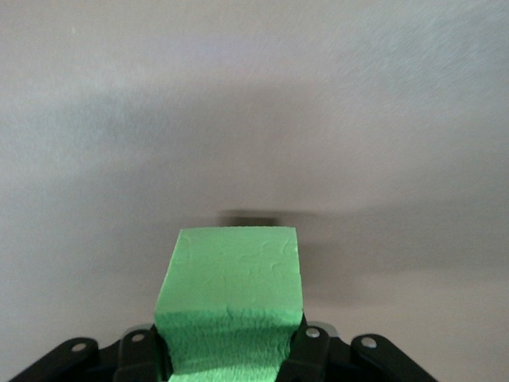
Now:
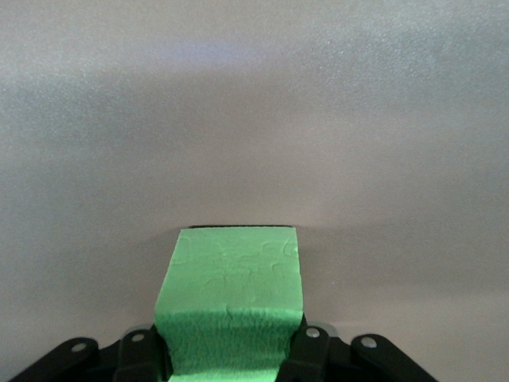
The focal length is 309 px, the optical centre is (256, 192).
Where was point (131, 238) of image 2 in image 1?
[136, 291]
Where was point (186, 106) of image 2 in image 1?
[168, 194]
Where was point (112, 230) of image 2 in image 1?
[121, 285]
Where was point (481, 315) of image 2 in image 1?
[442, 358]
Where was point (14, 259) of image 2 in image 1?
[51, 306]
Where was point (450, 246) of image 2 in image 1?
[402, 298]
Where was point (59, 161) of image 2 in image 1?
[79, 236]
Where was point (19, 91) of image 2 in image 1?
[49, 188]
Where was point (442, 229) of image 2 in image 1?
[392, 285]
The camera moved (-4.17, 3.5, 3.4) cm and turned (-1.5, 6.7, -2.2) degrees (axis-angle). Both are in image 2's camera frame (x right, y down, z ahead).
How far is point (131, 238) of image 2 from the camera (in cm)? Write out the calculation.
Match in image 1: (136, 291)
Lens distortion: small
With the camera's turn undone = (136, 291) rotated by (1.5, -6.7, 2.2) degrees = (90, 282)
Disparity in y = 282 - 238 = 44 px
Pixels from centre = 282 - 192 = 90 px
Depth = (focal length * move down - pixels from centre * move ahead) / disparity = (309 * 3.5 - 90 * 3.4) / 44 = (1081.5 - 306) / 44 = 775.5 / 44 = 17.6 cm
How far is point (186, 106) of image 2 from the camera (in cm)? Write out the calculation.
Match in image 1: (168, 194)
Lens distortion: small
With the camera's turn undone = (168, 194) rotated by (1.5, -6.7, 2.2) degrees = (128, 182)
Disparity in y = 182 - 106 = 76 px
Pixels from centre = 182 - 192 = -10 px
Depth = (focal length * move down - pixels from centre * move ahead) / disparity = (309 * 3.5 - (-10) * 3.4) / 76 = (1081.5 - (-34)) / 76 = 1115.5 / 76 = 14.7 cm
